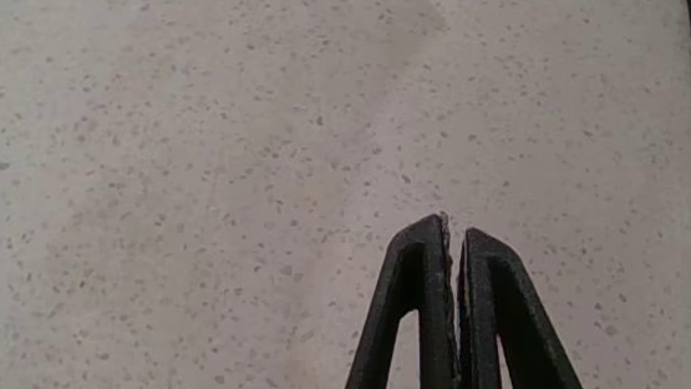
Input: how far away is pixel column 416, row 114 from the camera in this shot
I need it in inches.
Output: 15.2 inches
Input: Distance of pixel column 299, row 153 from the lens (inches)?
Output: 14.6 inches
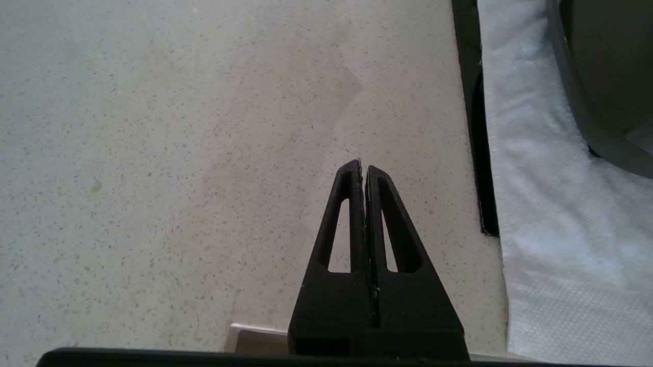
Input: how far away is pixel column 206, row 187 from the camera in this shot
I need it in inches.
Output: 13.3 inches
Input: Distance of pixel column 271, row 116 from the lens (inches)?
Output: 15.2 inches
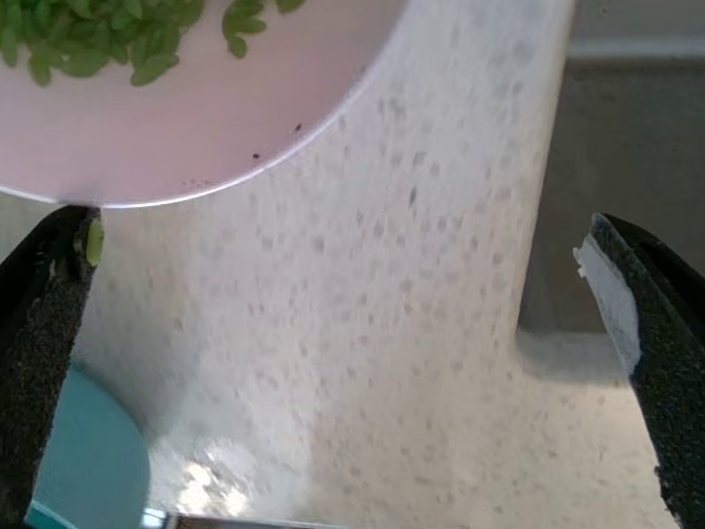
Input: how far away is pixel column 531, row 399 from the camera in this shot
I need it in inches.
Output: 8.4 inches
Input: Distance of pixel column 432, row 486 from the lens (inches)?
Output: 9.5 inches
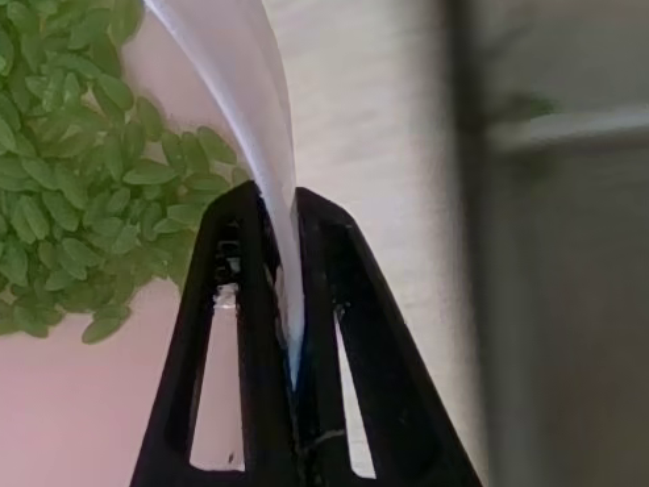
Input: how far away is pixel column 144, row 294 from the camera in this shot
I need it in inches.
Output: 7.1 inches
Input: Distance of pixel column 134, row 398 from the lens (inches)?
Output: 7.0 inches
